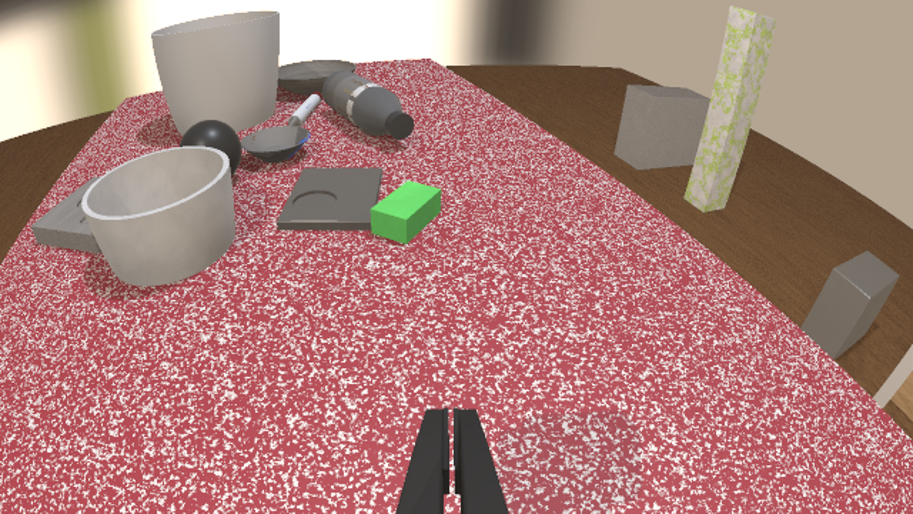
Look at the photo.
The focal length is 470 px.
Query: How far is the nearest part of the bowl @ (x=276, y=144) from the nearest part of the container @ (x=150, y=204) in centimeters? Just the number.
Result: 8.2
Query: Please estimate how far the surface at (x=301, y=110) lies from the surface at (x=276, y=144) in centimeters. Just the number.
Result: 9.5
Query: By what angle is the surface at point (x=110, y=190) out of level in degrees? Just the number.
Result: 87
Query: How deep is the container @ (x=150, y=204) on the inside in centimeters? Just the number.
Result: 5.5
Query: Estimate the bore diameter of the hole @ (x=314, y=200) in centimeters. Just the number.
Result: 4.0
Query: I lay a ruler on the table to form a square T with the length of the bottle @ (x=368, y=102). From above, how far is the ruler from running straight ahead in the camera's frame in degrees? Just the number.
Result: 56
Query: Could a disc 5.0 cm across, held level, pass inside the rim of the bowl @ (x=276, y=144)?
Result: yes
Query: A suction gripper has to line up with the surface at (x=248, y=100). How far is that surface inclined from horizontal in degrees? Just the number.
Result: 81
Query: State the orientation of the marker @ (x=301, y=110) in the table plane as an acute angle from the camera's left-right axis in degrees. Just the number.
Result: 90
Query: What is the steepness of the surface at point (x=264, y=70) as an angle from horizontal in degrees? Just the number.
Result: 83
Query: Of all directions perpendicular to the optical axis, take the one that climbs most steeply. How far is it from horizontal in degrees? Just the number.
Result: 55
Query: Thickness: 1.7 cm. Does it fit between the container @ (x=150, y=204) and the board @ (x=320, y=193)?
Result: yes
